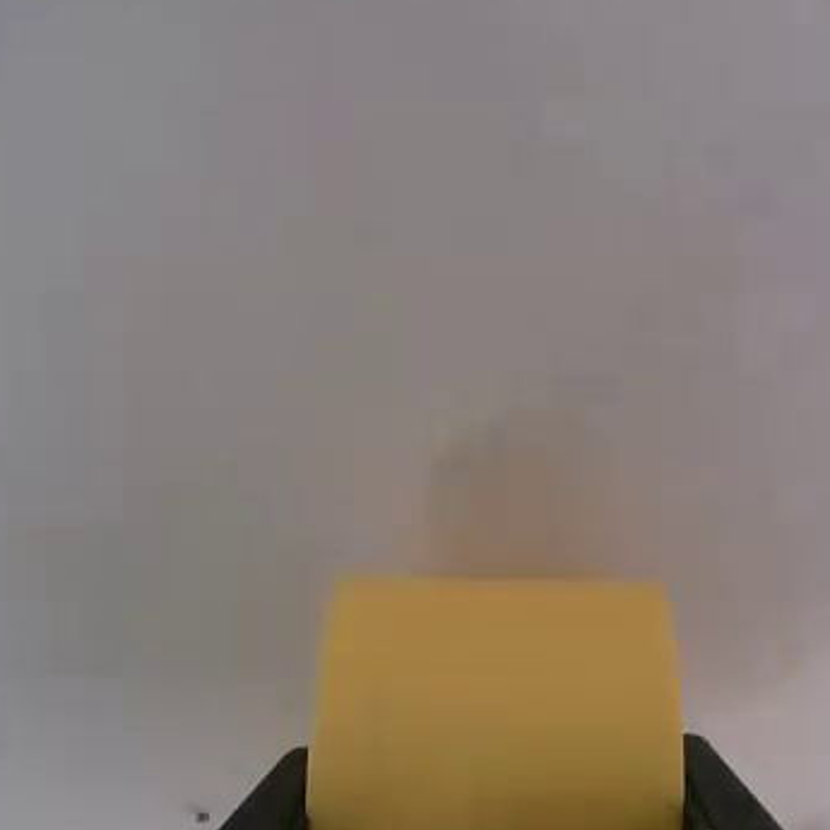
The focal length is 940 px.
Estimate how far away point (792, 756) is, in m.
0.130
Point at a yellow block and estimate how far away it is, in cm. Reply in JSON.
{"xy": [499, 749], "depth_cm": 8.0}
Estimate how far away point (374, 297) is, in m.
0.091
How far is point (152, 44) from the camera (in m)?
0.078
